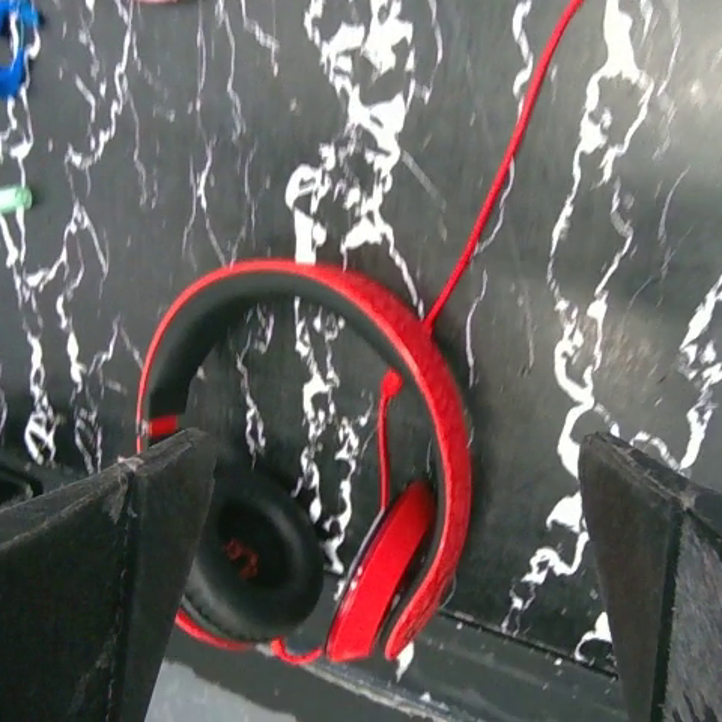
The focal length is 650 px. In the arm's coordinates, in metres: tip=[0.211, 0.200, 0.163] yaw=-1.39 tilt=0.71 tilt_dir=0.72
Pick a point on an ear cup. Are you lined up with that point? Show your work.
Ear cup: at (254, 582)
Spot straight below the gripper: (547, 319)
Error right in the picture ≈ -0.128 m
Error up in the picture ≈ -0.132 m
Picture right, in the arm's axes = (cos(yaw), sin(yaw)) = (cos(-1.39), sin(-1.39)) = (0.180, -0.984)
Picture up, in the arm's axes = (-sin(yaw), cos(yaw)) = (0.984, 0.180)
Move = error right * picture right + error up * picture up = -0.128 * (0.180, -0.984) + (-0.132) * (0.984, 0.180) = (-0.153, 0.102) m
New position = tip + move = (0.211, 0.200) + (-0.153, 0.102) = (0.058, 0.302) m
Length of the move = sqrt((-0.153)^2 + 0.102^2) = 0.184 m
Lined up (within 0.02 m)? 0.184 >= 0.02, so no
